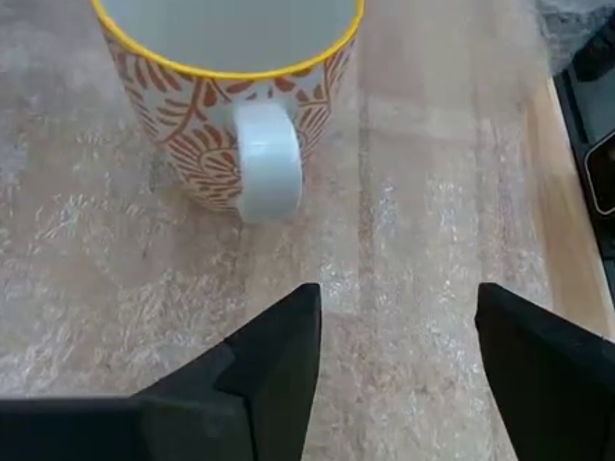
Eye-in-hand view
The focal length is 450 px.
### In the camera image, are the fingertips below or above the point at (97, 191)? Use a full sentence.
The fingertips appear below the point at (97, 191) in the camera image.

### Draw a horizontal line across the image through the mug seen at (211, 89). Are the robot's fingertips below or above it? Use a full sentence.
In the image, the robot's fingertips are below the mug seen at (211, 89).

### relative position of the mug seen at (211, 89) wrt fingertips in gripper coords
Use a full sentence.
Getting the fingertips onto the mug seen at (211, 89) requires moving 0.052 m left, 0.050 m up and 0.034 m forward.

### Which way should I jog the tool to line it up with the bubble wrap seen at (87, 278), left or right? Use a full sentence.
Aligning the TCP with the bubble wrap seen at (87, 278) requires a shift to the left.

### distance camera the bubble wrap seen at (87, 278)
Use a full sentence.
Along the camera's viewing axis, the bubble wrap seen at (87, 278) is 0.189 m out.

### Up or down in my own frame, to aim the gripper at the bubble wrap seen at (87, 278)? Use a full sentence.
In the end effector's frame, the vertical direction toward the bubble wrap seen at (87, 278) is down.

